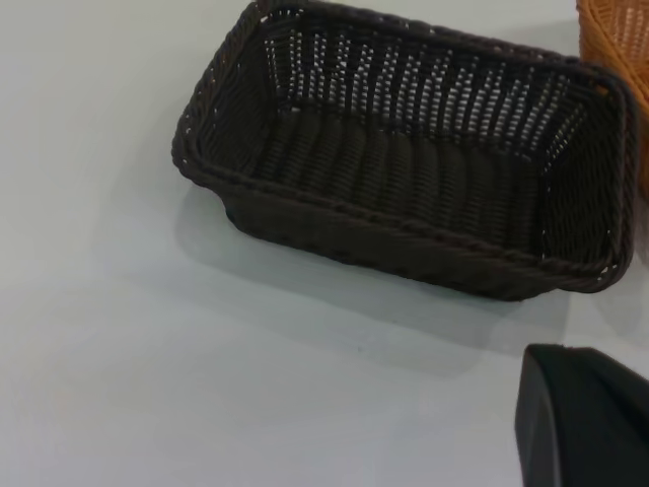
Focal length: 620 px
<question>How far into the scene is the point at [432, 324], counting from the camera? Reply in plain English.</question>
<answer>The camera is separated from the point at [432, 324] by 18.6 inches.</answer>
<question>the point at [118, 296] further than 8 inches from cam
Return a boolean.</question>
<answer>True</answer>
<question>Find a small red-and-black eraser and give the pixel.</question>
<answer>I can't find the small red-and-black eraser in this picture.</answer>
<question>Tell me how far into the scene the black basket at [406, 172] sits, measured from the camera. Reply in plain English.</question>
<answer>The black basket at [406, 172] appears at a camera distance of 21.0 inches.</answer>
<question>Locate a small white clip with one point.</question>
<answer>This photo doesn't show any small white clip.</answer>
